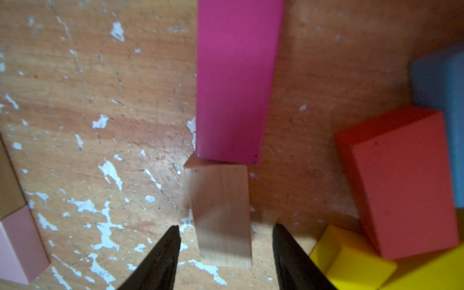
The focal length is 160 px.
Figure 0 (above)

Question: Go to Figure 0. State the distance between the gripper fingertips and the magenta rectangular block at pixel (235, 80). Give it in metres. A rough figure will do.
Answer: 0.08 meters.

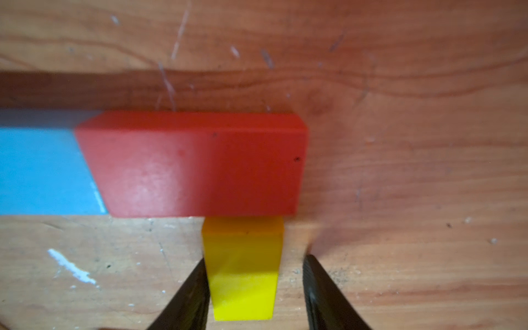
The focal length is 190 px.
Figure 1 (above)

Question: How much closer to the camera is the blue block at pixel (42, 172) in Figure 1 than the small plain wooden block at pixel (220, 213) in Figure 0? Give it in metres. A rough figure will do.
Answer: 0.03 meters.

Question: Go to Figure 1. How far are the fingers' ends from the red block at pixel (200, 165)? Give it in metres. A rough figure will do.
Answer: 0.07 meters.

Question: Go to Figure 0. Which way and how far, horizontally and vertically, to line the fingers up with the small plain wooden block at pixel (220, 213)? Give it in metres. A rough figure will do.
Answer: Left: 0.00 meters, up: 0.02 meters.

